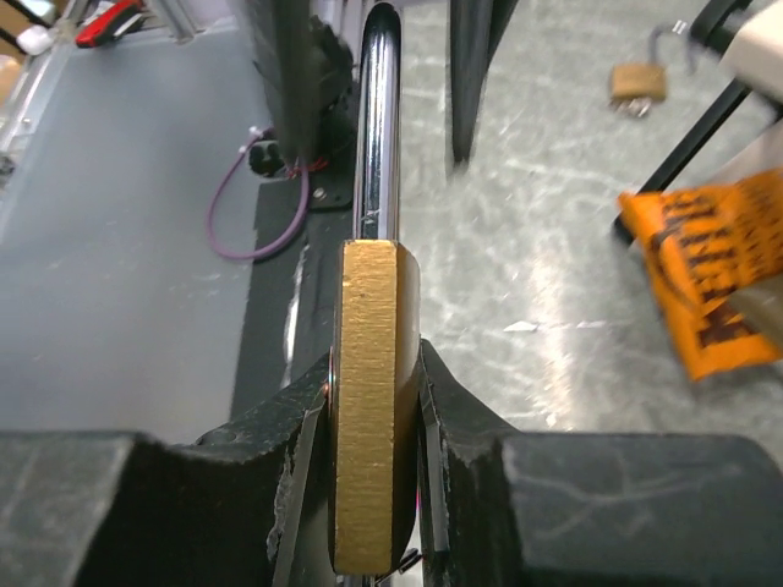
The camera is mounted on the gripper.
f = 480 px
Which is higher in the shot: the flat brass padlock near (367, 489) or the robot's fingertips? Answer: the robot's fingertips
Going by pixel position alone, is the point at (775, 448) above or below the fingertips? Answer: below
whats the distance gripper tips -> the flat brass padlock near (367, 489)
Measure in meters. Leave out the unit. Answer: 0.073
